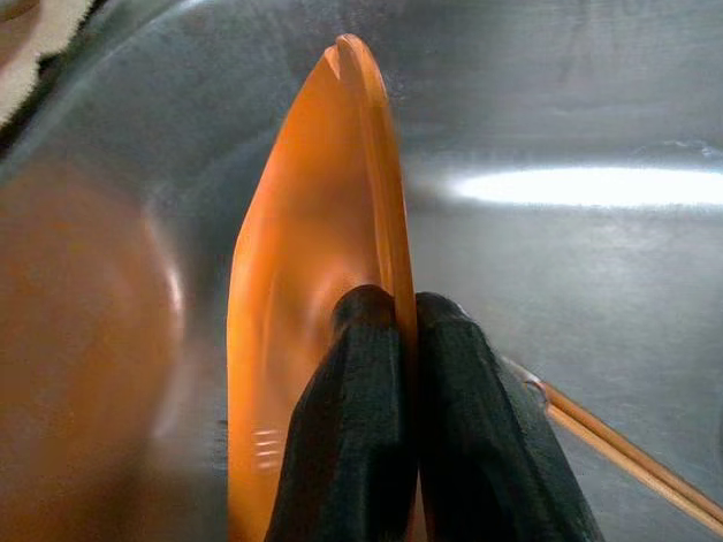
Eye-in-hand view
How far off is the spot at pixel (579, 219) from whoever took this picture? Use cm. Number only.
29.0
How far does the spot at pixel (584, 396) lie from the point of view of this shot? Use cm. Number only.
24.8
What depth would a depth sensor at the camera report for the spot at pixel (512, 331)? Use cm. Number only.
27.3
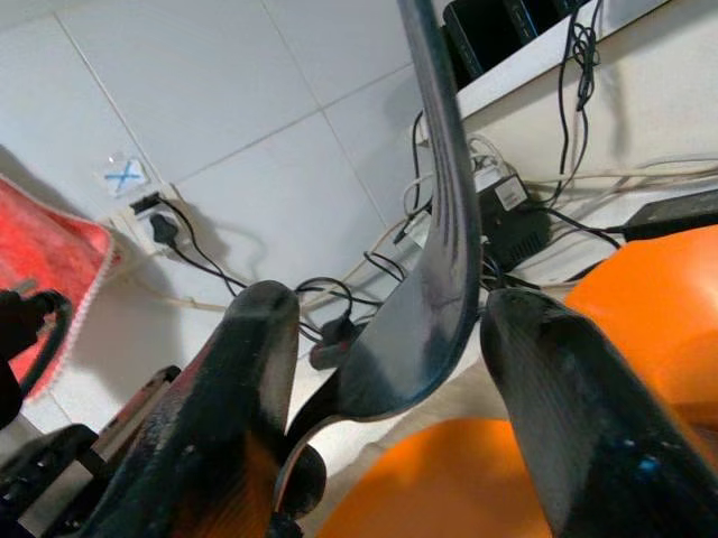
How far off is the spot at pixel (686, 195) from whoever took this picture? Use cm. Number only.
42.8
How far does the spot at pixel (244, 391) lie from the point of view of this shot? Use cm. Number only.
6.3
What depth would a depth sensor at the camera report for the spot at pixel (252, 127)? Use cm. Number only.
71.3
